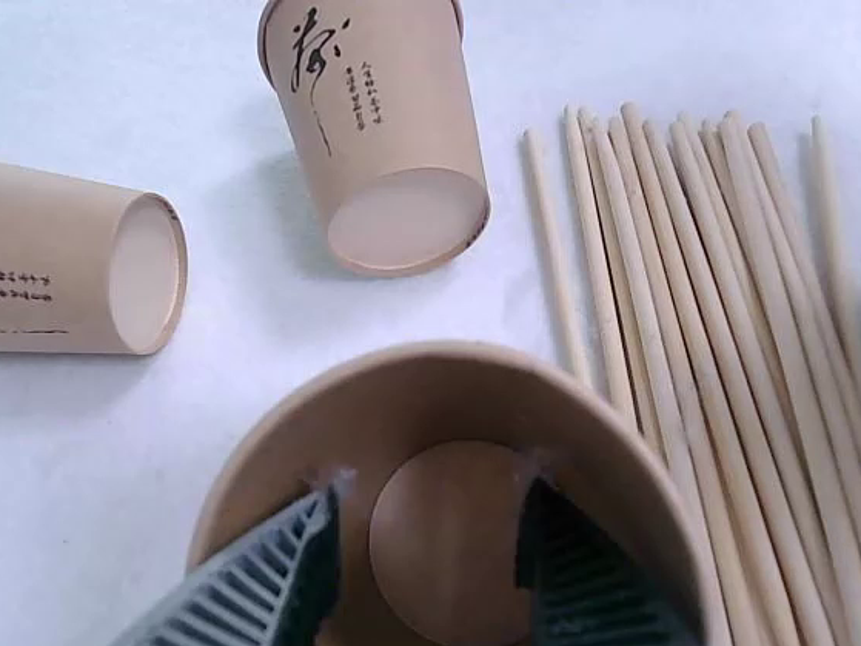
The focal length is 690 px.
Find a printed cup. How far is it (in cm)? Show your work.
Pixel: (378, 108)
Edge pixels: (294, 144), (473, 117)
Size in pixels = sqrt((473 - 294)^2 + (144 - 117)^2) = 181 px
True size: about 5.8 cm
Distance = focal length * true size / size in pixels = 690 * 5.8 / 181 = 22.1 cm
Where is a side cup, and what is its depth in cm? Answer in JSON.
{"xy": [10, 278], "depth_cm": 20.7}
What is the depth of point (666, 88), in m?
0.26
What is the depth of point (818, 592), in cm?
16.3
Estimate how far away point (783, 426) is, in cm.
18.4
